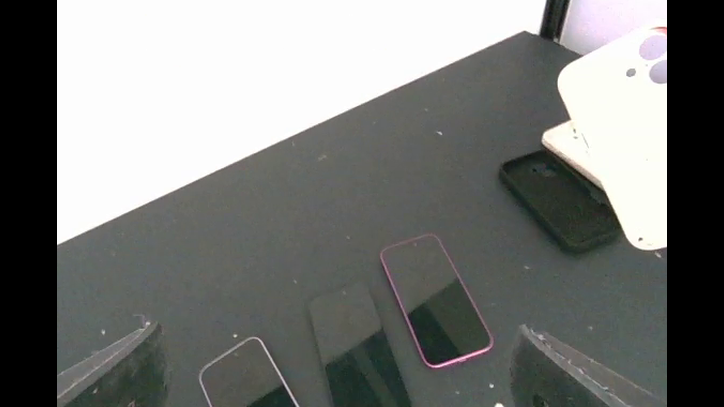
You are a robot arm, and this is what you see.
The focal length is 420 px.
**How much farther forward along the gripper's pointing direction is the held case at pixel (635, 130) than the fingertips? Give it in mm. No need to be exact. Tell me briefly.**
Something like 229 millimetres.

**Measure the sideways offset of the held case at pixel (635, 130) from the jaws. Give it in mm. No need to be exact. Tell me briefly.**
Estimate: 214 millimetres right.

